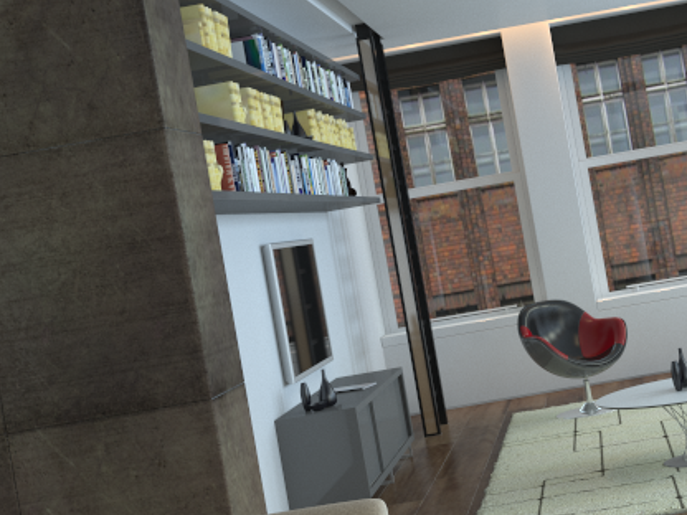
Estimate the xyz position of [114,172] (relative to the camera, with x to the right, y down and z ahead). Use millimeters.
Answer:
(-824, -312, 5485)

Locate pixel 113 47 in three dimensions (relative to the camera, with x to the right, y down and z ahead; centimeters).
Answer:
(-83, -77, 547)

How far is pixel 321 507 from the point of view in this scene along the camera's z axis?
3.06m

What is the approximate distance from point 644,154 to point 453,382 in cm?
249

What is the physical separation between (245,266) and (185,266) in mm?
2568

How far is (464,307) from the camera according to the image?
12.4 meters

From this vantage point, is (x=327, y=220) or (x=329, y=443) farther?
(x=327, y=220)

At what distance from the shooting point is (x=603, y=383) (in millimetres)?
11899

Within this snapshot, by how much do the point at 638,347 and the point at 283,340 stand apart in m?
4.39

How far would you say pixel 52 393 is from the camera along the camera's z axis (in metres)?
5.55

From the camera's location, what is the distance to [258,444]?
25.1 feet

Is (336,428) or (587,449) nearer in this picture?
(336,428)

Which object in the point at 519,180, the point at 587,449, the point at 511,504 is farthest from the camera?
the point at 519,180

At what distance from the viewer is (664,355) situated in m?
11.8

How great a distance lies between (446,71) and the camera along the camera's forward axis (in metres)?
12.2

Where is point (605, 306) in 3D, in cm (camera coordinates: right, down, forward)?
(215, 40, 1190)

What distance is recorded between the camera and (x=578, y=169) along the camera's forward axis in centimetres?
1222

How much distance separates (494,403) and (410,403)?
0.72 meters

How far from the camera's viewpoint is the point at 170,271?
5.46m

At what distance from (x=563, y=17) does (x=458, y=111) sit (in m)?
1.31

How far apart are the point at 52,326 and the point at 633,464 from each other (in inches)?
145

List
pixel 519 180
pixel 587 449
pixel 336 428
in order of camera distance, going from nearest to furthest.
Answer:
pixel 336 428, pixel 587 449, pixel 519 180
